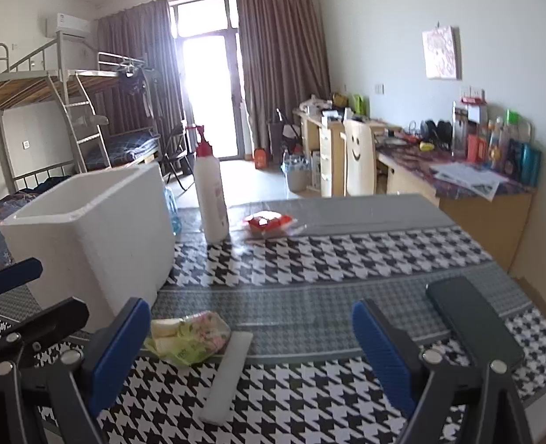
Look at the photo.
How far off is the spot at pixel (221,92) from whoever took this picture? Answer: 3534 mm.
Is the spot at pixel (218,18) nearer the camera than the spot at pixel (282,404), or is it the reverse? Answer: The spot at pixel (282,404).
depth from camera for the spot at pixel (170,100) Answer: 3319 mm.
